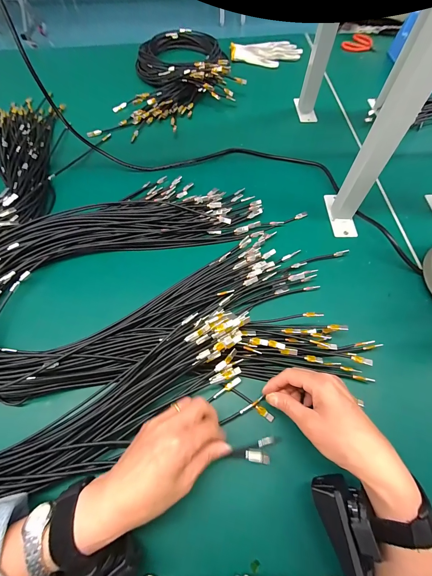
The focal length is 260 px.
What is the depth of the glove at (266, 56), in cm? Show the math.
Opposite edges: (230, 56), (302, 54)
Actual size ≈ 20.4 cm
Size in pixels = √((302 - 230)² + (56 - 54)²) = 72 px
Depth = focal length × actual size / size in pixels = 260 × 20.4 / 72 = 73.7 cm
